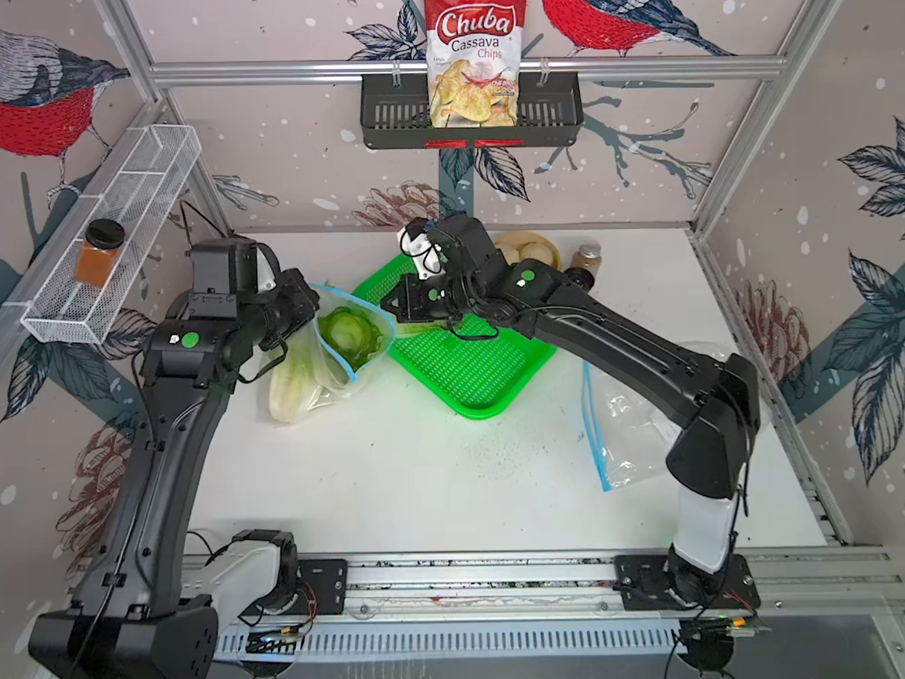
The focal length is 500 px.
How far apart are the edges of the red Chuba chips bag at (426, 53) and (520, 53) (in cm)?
16.8
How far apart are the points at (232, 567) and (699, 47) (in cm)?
112.8
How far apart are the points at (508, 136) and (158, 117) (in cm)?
66.5
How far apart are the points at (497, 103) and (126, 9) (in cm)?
66.1
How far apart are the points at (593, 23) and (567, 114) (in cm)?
16.8
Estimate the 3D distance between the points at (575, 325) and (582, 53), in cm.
66.1
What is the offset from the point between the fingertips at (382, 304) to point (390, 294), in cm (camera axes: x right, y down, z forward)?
1.6, -1.6, -2.3
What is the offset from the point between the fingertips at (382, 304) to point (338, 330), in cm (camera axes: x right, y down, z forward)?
-7.8, 4.7, 6.1
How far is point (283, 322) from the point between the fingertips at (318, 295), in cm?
12.5
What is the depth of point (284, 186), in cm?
119.9
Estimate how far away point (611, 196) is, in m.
1.241
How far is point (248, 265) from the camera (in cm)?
54.0
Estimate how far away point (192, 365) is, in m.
0.454
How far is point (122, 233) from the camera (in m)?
0.677
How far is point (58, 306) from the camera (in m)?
0.693
